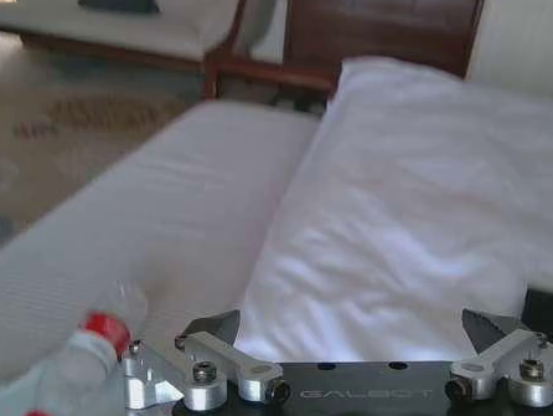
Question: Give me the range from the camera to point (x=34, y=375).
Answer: 598 millimetres

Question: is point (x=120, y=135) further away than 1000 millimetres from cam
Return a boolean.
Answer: true

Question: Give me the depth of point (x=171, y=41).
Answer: 2956 millimetres

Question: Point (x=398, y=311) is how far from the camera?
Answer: 497 millimetres

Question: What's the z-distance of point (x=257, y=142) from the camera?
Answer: 1353 millimetres

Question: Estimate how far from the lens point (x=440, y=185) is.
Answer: 788 millimetres

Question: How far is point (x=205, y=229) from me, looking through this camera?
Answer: 936 millimetres

